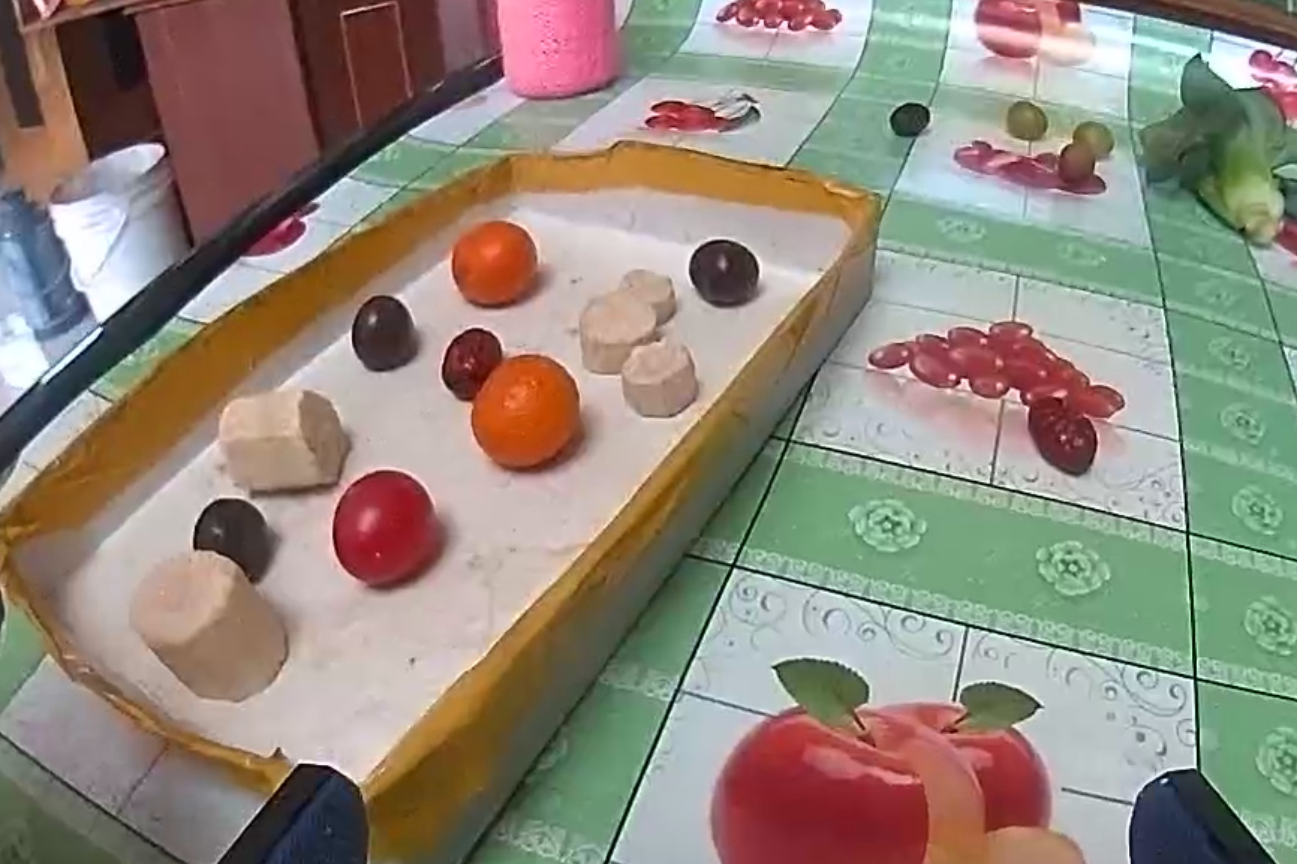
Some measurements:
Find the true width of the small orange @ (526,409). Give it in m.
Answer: Probably around 0.035 m.
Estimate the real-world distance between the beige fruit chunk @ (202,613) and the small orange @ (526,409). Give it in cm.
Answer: Close to 11.4 cm.
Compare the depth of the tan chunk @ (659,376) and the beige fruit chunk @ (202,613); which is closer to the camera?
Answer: Closer: the beige fruit chunk
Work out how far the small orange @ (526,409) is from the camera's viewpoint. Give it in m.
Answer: Approximately 0.272 m.
